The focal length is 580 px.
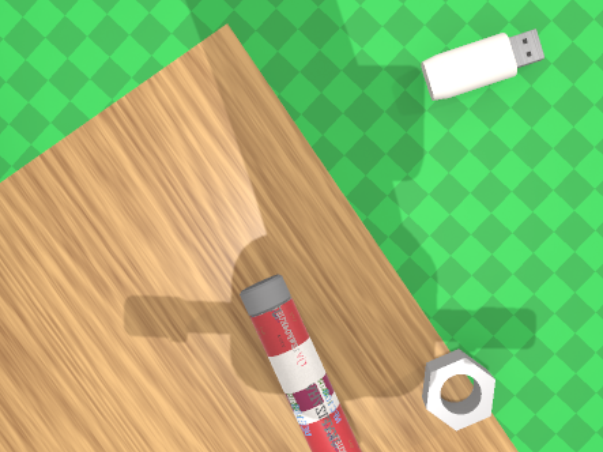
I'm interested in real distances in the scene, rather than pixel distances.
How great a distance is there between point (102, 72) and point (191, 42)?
38 mm

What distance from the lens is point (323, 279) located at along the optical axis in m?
0.238

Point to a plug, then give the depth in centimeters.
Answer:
(479,63), 22.1 centimeters

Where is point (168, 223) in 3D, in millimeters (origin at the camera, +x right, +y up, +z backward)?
(-54, 1, -242)

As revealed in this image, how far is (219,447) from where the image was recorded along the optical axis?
245 millimetres

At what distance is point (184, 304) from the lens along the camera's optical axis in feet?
0.799

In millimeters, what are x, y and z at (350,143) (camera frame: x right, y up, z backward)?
(20, 34, -235)

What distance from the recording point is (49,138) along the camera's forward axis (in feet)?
0.802

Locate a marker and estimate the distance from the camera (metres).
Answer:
(306, 387), 0.223 metres

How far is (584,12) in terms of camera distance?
22.5 cm

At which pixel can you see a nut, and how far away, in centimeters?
(467, 406), 22.9 centimeters

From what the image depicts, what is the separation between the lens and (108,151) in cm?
24.2

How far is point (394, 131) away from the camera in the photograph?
0.234 metres

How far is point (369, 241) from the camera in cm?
23.6
